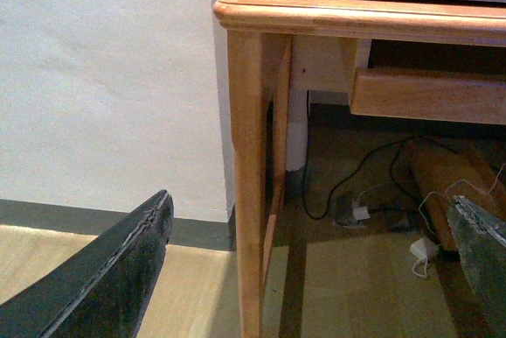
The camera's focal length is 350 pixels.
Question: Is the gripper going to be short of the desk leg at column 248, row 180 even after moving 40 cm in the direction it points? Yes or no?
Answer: no

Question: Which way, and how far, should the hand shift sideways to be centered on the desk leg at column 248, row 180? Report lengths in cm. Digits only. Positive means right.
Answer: -4.8

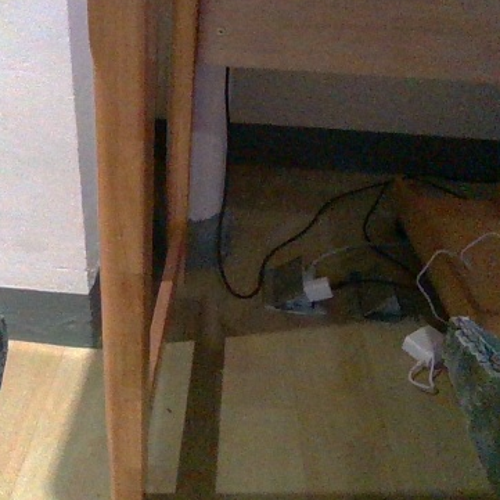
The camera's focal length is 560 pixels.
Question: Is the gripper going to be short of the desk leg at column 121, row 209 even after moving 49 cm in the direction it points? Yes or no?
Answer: no

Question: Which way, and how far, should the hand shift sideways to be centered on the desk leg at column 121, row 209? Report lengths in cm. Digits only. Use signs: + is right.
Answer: -4.8

